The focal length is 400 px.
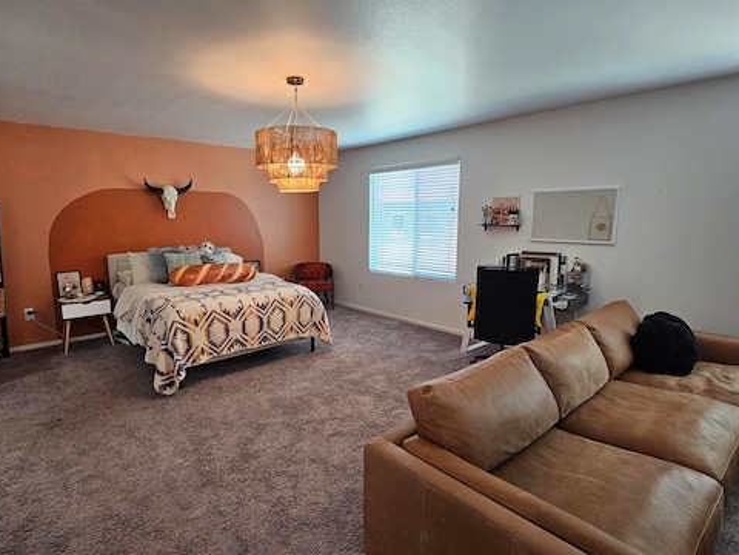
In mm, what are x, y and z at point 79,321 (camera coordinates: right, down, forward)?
(-3450, 519, 4439)

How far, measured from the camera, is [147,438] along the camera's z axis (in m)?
2.54

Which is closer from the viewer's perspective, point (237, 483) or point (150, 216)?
point (237, 483)

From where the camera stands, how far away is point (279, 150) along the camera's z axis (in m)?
2.87

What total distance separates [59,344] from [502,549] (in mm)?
5004

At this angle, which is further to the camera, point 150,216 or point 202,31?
point 150,216

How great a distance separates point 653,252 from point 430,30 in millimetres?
2739

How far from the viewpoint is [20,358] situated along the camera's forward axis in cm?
384

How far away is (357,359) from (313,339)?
0.58 m

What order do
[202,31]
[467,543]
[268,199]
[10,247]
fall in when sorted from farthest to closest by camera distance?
1. [268,199]
2. [10,247]
3. [202,31]
4. [467,543]

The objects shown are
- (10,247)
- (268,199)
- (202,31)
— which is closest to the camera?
(202,31)

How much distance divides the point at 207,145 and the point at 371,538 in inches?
202

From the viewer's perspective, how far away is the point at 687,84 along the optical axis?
10.9ft

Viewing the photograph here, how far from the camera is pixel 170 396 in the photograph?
312 centimetres

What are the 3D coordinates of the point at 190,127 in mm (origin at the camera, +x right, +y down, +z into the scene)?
(-2012, -1671, 4283)

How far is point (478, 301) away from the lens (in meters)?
3.58

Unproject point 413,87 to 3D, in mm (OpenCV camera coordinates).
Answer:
(321, -1472, 3141)

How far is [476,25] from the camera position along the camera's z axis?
2.15 meters

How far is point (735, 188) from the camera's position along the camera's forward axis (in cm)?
321

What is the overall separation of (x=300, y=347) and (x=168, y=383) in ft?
5.20

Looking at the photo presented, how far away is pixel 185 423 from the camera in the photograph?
275 centimetres

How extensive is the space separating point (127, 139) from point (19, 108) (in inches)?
48.6

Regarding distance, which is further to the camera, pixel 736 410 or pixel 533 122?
pixel 533 122
